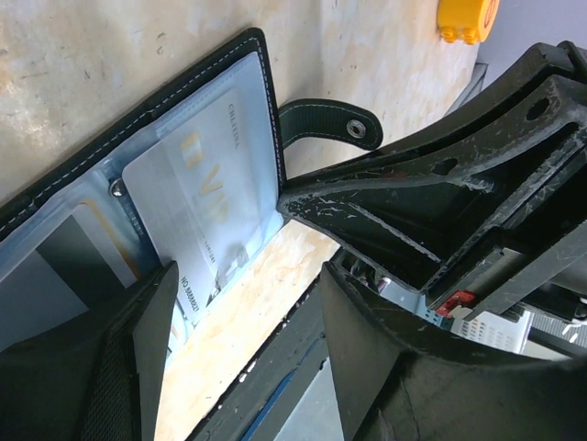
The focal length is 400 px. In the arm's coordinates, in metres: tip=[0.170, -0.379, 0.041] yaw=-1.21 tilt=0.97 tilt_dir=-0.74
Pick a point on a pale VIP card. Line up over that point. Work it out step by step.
Pale VIP card: pixel (189, 183)
Going straight down, the gripper lands at: (202, 252)
Offset right in the image ≈ -0.006 m
Offset up in the image ≈ 0.033 m
Image right, in the arm's axes = (cos(yaw), sin(yaw)) = (cos(-1.21), sin(-1.21)) = (0.353, -0.936)
Image up, in the arm's axes = (-sin(yaw), cos(yaw)) = (0.936, 0.353)
Move = offset right × image right + offset up × image up = -0.006 × (0.353, -0.936) + 0.033 × (0.936, 0.353) = (0.029, 0.017) m
New position = tip + move = (0.170, -0.379) + (0.029, 0.017) = (0.199, -0.362) m
Length of the move = √(0.029² + 0.017²) = 0.034 m
Lined up before the move (within 0.02 m)? 0.034 ≥ 0.02, so no
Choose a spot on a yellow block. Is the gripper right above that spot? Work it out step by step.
Yellow block: pixel (459, 23)
Going straight down, the gripper lands at: (202, 252)
Offset right in the image ≈ 0.280 m
Offset up in the image ≈ 0.080 m
Image right, in the arm's axes = (cos(yaw), sin(yaw)) = (cos(-1.21), sin(-1.21)) = (0.353, -0.936)
Image up, in the arm's axes = (-sin(yaw), cos(yaw)) = (0.936, 0.353)
Move = offset right × image right + offset up × image up = 0.280 × (0.353, -0.936) + 0.080 × (0.936, 0.353) = (0.174, -0.234) m
New position = tip + move = (0.170, -0.379) + (0.174, -0.234) = (0.344, -0.613) m
Length of the move = √(0.174² + (-0.234)²) = 0.292 m
Lined up (within 0.02 m)? 0.292 ≥ 0.02, so no
